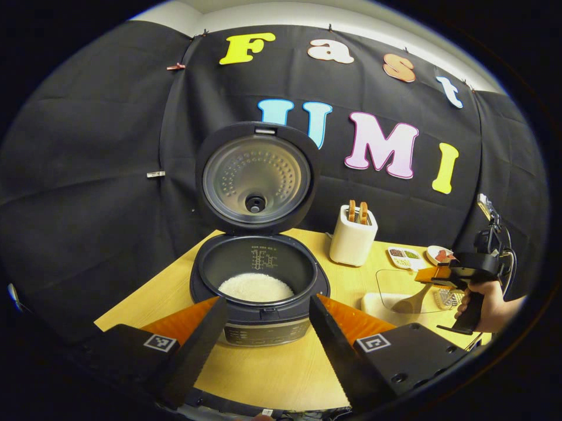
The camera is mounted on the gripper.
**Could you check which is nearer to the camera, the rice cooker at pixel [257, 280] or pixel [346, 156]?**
The rice cooker at pixel [257, 280].

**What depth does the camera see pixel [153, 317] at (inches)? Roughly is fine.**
10 inches.

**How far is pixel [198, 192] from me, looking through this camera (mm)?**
335 millimetres.

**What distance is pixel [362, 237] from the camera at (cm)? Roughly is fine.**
54 centimetres.

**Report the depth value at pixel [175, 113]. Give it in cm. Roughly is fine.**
75 centimetres.

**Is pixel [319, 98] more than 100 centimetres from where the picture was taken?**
No.

